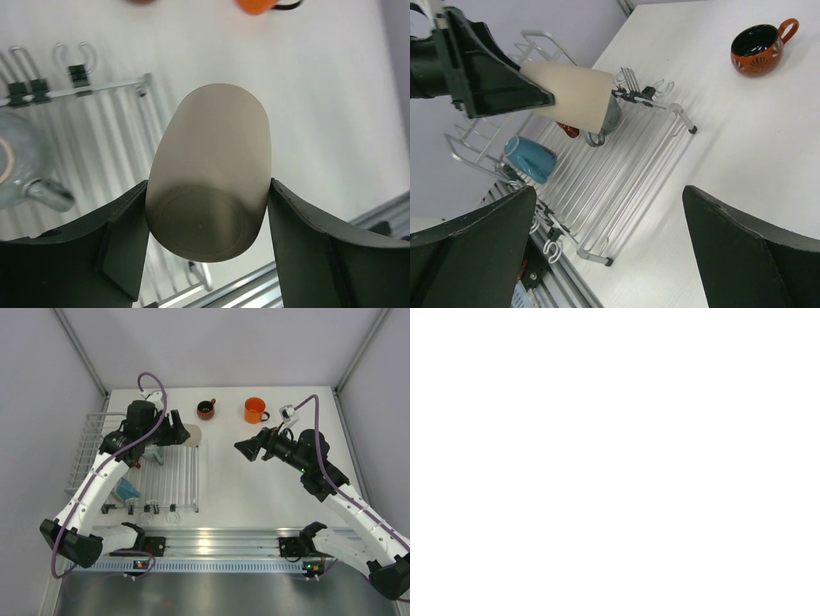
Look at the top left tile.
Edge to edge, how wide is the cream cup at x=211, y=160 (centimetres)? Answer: about 5.7 cm
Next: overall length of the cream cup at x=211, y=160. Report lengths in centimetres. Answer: about 10.9 cm
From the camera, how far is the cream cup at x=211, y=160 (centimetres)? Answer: about 11.0 cm
